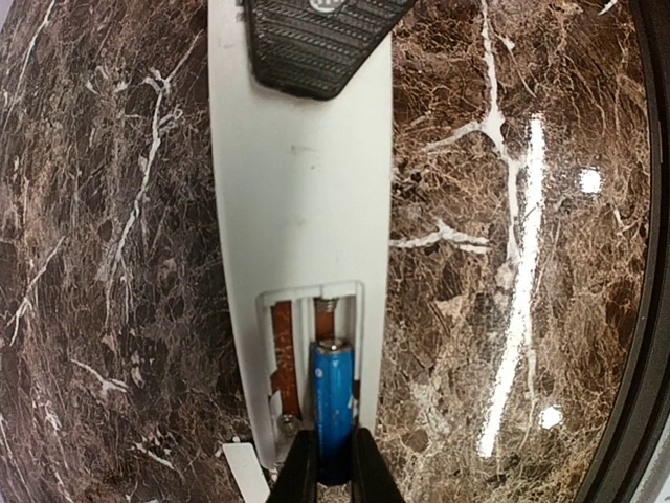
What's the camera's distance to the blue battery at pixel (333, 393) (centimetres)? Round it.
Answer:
8
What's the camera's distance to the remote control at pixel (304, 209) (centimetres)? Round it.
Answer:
7
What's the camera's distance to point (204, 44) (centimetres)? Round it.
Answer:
21
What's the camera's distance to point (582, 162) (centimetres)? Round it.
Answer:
17
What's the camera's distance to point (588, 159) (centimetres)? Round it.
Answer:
17
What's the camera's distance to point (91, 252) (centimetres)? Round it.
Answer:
24
